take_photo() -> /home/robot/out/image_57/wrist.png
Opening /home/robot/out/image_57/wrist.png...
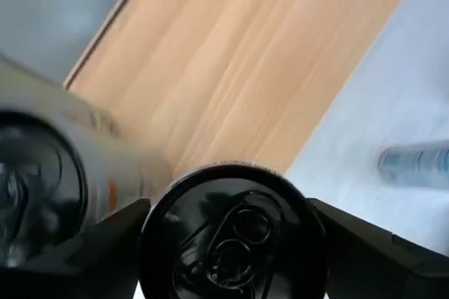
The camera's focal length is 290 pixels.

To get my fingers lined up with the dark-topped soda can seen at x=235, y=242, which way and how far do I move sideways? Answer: 0.002 meters to the right
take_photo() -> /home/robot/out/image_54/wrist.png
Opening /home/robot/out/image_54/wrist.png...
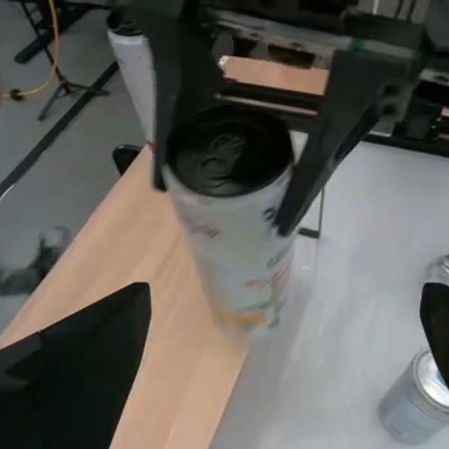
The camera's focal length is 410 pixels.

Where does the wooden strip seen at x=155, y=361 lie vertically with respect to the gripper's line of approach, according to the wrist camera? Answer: 0.145 meters down
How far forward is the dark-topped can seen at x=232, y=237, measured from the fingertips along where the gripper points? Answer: 0.068 meters
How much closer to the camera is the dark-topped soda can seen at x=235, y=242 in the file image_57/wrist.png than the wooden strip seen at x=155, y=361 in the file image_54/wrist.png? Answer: 0.219 meters
